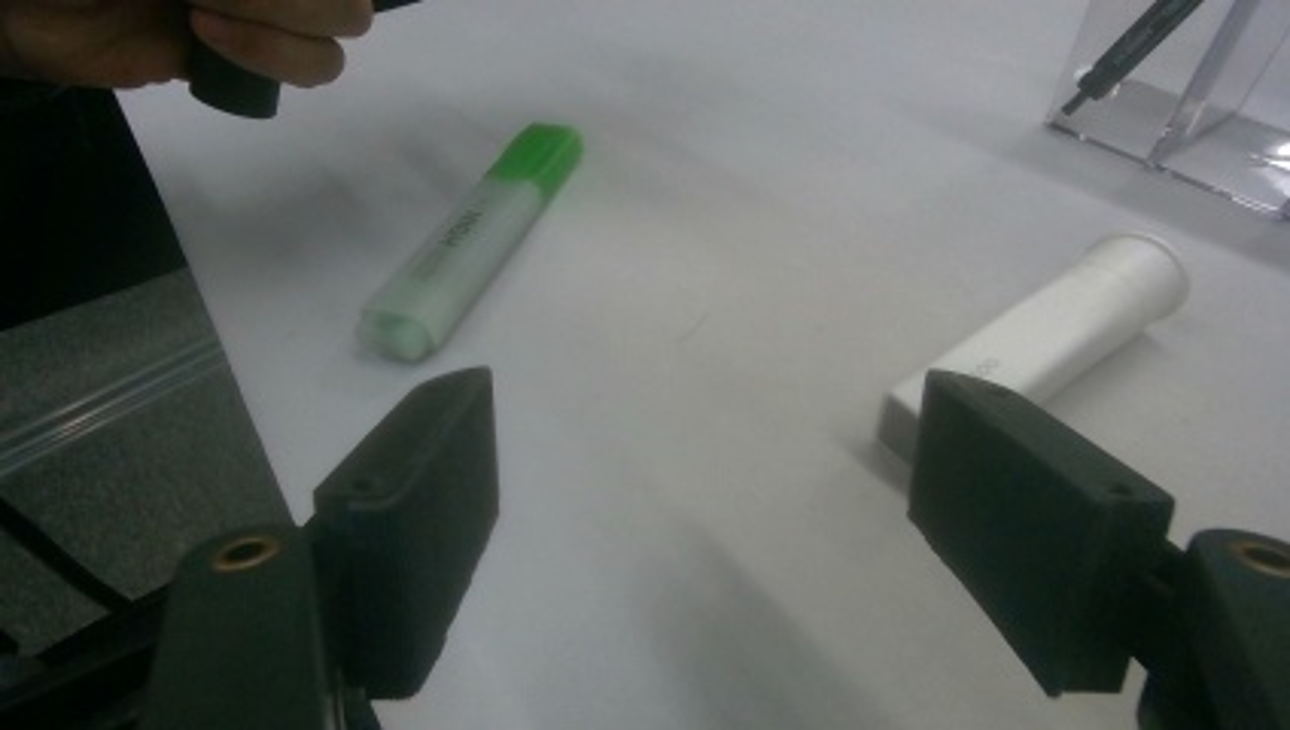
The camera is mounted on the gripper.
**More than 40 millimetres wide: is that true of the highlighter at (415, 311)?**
no

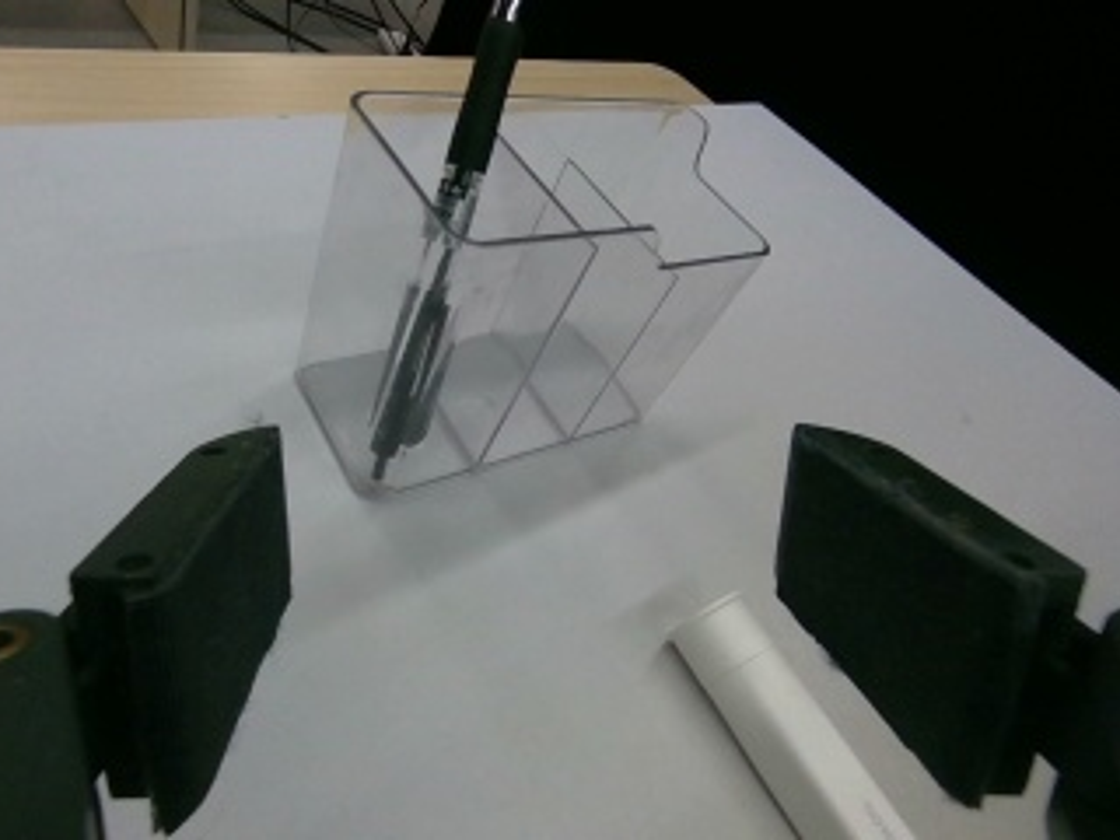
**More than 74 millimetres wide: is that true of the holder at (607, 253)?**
yes

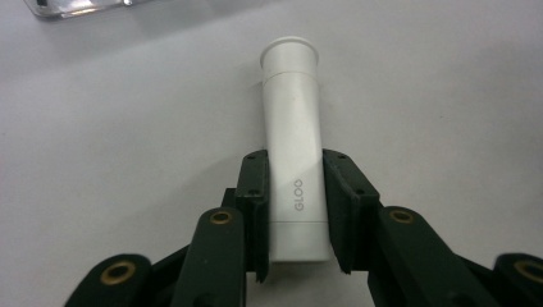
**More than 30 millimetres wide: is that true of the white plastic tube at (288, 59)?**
no

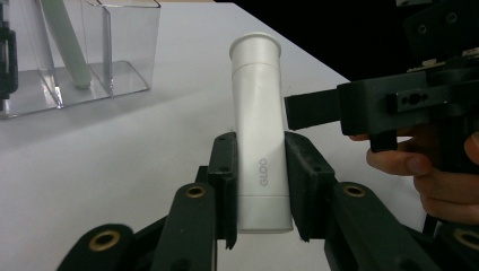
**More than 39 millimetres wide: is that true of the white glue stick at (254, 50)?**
no

